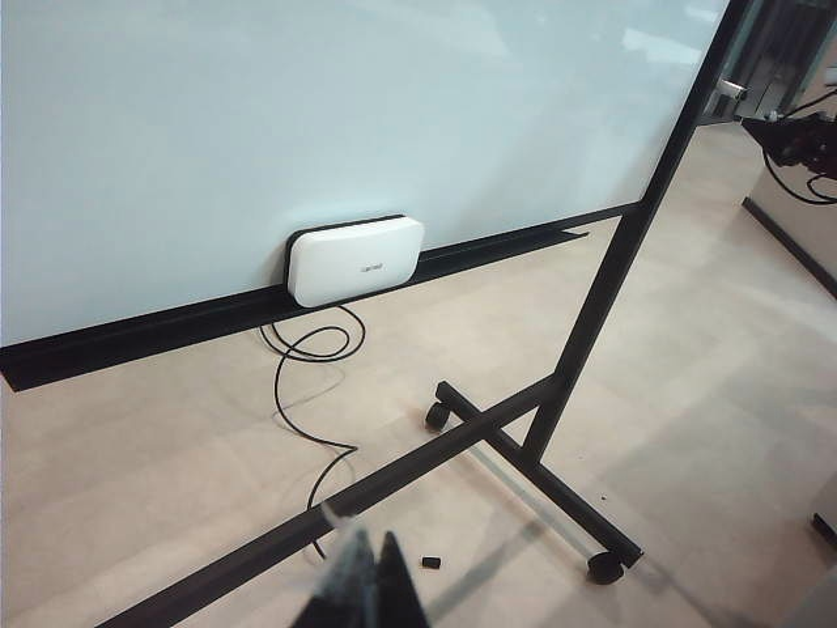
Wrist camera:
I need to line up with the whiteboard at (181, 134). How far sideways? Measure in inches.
Left by 5.7 inches.
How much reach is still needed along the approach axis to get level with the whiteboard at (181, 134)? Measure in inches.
Approx. 11.9 inches.
